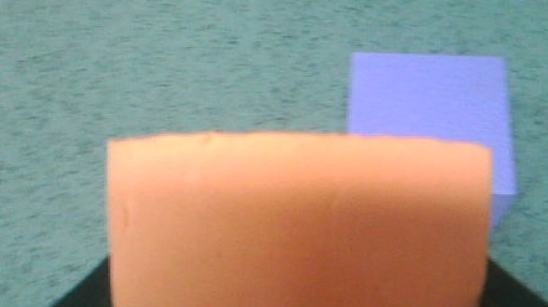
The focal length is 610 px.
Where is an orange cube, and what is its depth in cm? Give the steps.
Pixel: (296, 258)
Edge pixels: (112, 294), (481, 294)
Size in pixels = 481 - 112 = 369 px
Actual size: about 5.4 cm
Depth = focal length * actual size / size in pixels = 610 * 5.4 / 369 = 8.9 cm
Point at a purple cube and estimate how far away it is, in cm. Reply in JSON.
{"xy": [432, 119], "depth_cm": 23.2}
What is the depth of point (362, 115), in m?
0.23
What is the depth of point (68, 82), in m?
0.33
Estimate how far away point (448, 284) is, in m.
0.09
